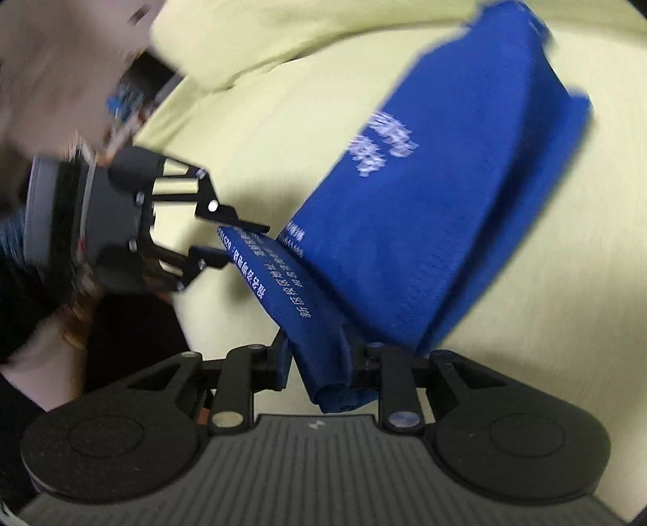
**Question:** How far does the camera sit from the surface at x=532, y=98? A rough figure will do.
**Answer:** About 144 millimeters.

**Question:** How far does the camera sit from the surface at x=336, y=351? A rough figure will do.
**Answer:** About 127 millimeters.

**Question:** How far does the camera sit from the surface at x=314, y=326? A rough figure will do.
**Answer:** About 138 millimeters.

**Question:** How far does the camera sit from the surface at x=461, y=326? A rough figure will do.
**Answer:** About 160 millimeters.

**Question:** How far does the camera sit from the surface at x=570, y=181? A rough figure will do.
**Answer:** About 142 millimeters.

